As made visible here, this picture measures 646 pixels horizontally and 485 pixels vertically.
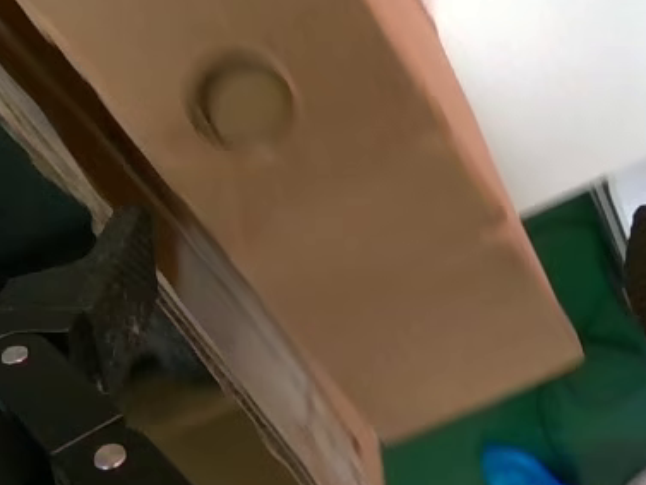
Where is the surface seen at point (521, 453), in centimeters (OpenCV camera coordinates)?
(34.8, 36.6, 132.5)

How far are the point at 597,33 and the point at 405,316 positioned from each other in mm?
299

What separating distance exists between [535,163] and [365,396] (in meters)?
0.303

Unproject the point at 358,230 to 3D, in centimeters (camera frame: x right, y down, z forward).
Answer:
(0.7, -0.3, 15.2)

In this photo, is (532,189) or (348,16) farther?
(532,189)

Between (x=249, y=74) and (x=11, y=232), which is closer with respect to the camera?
(x=249, y=74)

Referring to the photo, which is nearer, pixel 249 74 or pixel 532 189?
pixel 249 74

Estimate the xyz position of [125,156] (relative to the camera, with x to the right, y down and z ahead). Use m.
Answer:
(-0.051, -0.022, 0.193)

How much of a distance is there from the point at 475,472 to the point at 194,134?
4.304ft

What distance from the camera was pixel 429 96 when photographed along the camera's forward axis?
0.136m

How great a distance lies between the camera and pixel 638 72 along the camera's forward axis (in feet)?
1.366

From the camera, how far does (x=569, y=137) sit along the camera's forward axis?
0.439 meters

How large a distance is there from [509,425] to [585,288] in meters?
0.302

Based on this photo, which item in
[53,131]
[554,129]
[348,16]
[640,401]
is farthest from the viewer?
[640,401]

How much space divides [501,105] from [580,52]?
52 mm

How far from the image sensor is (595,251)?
3.549 ft

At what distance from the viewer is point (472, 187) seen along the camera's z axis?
147 millimetres

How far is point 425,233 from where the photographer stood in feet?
0.502

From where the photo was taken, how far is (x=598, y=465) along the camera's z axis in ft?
4.441

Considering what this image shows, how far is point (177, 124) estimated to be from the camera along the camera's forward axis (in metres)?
0.137

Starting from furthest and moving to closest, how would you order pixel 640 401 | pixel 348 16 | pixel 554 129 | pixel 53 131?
pixel 640 401 > pixel 554 129 > pixel 53 131 > pixel 348 16

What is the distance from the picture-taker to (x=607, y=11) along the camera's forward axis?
1.290ft
